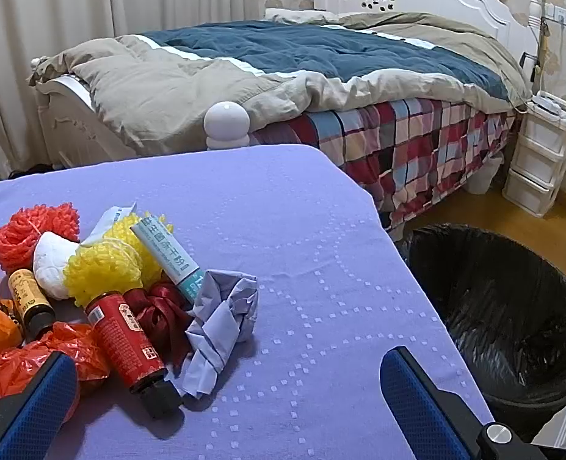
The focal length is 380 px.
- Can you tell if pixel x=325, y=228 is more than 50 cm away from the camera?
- no
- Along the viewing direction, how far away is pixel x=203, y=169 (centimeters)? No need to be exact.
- 40 cm
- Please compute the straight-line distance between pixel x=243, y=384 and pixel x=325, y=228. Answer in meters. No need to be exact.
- 0.16 m
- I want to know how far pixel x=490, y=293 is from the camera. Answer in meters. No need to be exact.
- 0.46 m
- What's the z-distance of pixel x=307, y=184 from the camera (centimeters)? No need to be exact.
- 38 cm
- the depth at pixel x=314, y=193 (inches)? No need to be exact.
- 14 in
